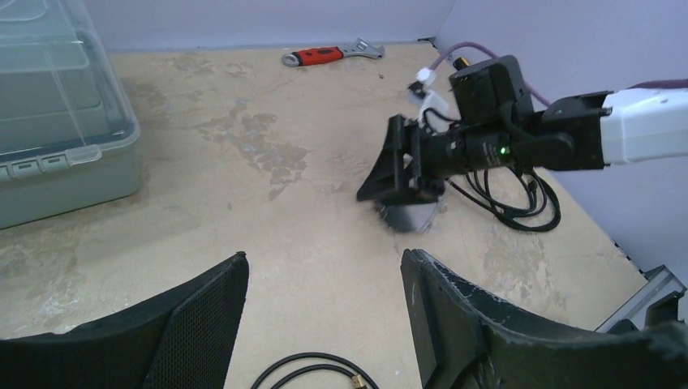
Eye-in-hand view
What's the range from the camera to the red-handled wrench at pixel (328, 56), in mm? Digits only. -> 705
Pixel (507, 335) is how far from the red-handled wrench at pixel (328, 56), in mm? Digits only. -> 717
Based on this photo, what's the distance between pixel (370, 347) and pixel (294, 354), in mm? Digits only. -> 90
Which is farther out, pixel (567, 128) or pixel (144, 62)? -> pixel (144, 62)
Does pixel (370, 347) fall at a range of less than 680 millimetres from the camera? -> yep
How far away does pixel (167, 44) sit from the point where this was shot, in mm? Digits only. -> 617
